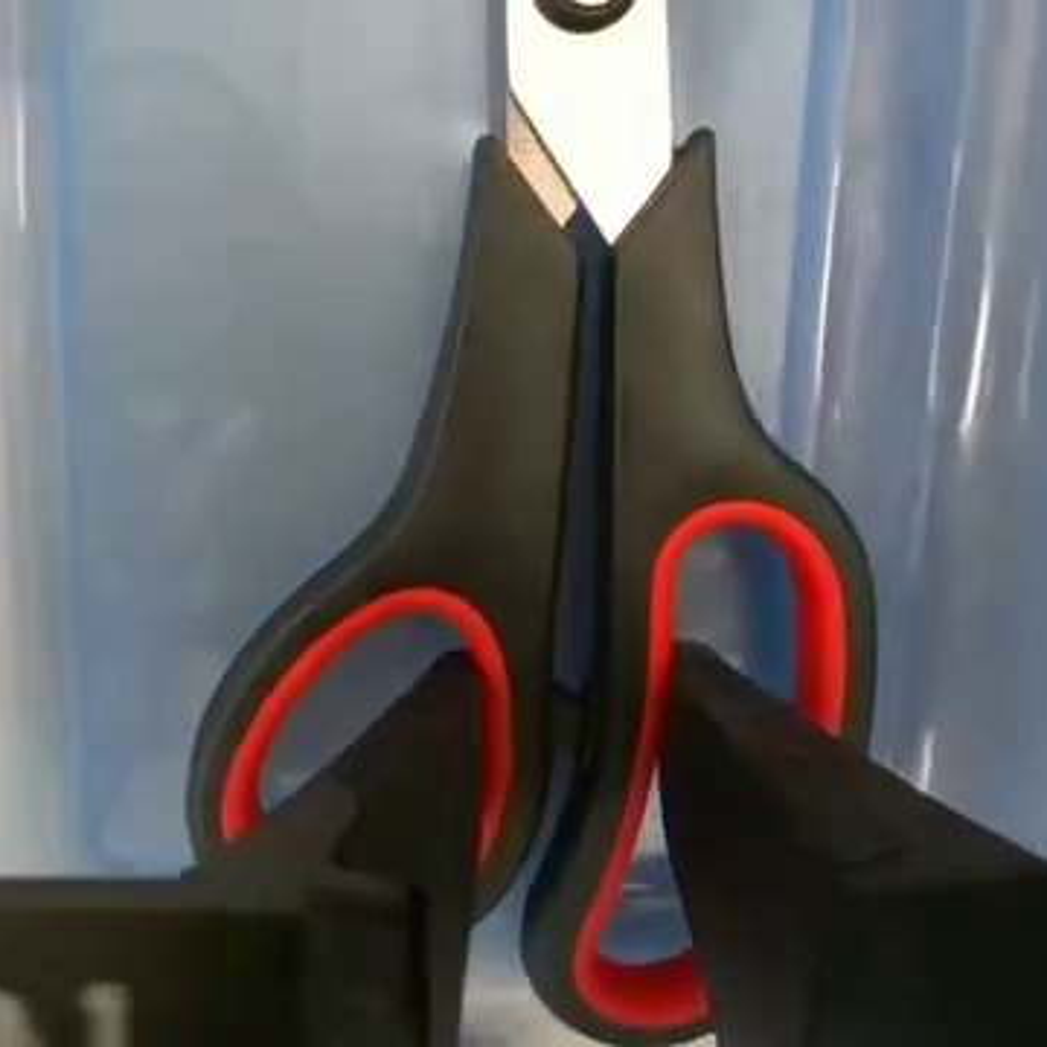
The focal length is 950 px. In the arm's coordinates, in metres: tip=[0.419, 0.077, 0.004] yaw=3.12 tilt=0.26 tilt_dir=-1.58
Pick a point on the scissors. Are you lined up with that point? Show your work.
Scissors: pixel (545, 629)
Spot straight below the gripper: (561, 688)
Gap right in the picture ≈ -0.002 m
Gap up in the picture ≈ 0.008 m
Picture right, in the arm's axes = (cos(yaw), sin(yaw)) = (cos(3.12), sin(3.12)) = (-1.000, 0.022)
Picture up, in the arm's axes = (-sin(yaw), cos(yaw)) = (-0.022, -1.000)
Move = gap right × picture right + gap up × picture up = -0.002 × (-1.000, 0.022) + 0.008 × (-0.022, -1.000) = (0.002, -0.008) m
Goal = tip + move = (0.419, 0.077) + (0.002, -0.008) = (0.421, 0.069) m
Length of the move = √(0.002² + (-0.008)²) = 0.008 m
Lined up (within 0.02 m)? 0.008 < 0.02, so yes
